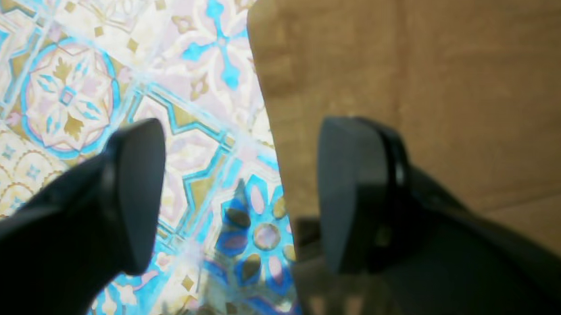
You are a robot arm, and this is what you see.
(1) How far does the point at (378,52) sit from the t-shirt at pixel (463,67)? [millimetres] Answer in a sentence.
Solution: The point at (378,52) lies at a distance from the t-shirt at pixel (463,67) of about 46 mm.
(2) Say how far the point at (509,59) is from the point at (491,144). [millimetres] Answer in a sentence.
Solution: The segment joining the point at (509,59) and the point at (491,144) has a length of 47 mm.
(3) At what distance from the camera does the t-shirt at pixel (463,67) appear? [millimetres] Answer in a sentence.
Solution: The t-shirt at pixel (463,67) lies at roughly 213 mm from the camera.
